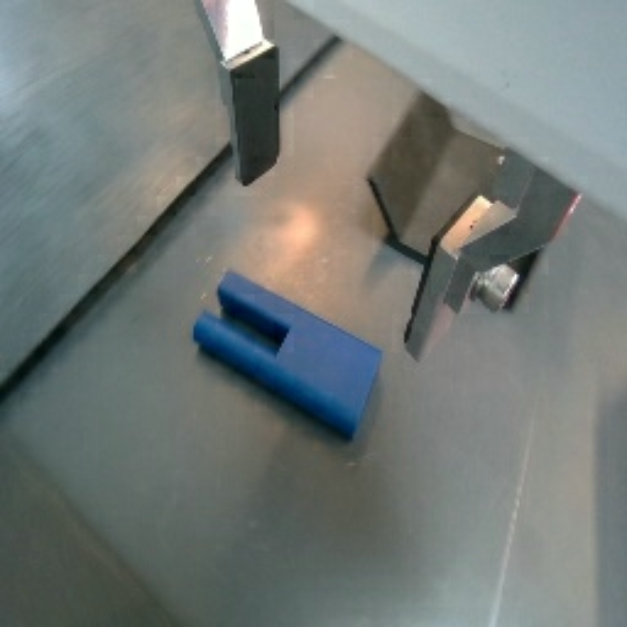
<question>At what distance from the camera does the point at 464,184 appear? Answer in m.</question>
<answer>It's roughly 0.285 m from the lens.</answer>
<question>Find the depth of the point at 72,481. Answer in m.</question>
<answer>The point at 72,481 sits about 0.189 m away.</answer>
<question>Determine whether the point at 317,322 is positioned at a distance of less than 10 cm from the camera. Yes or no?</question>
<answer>No.</answer>
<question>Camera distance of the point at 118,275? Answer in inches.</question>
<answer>It's about 9.8 in away.</answer>
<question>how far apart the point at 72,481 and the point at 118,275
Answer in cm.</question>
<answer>The distance is about 10.2 cm.</answer>
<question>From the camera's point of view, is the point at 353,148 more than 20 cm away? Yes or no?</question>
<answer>Yes.</answer>
